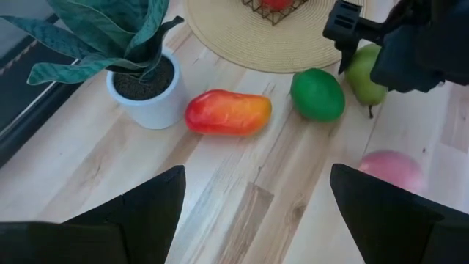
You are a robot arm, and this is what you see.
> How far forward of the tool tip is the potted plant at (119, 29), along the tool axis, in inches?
Approximately 5.2 inches.
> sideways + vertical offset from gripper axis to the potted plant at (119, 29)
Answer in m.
0.115 meters left; 0.072 meters up.
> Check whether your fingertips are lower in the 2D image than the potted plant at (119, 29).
Yes.
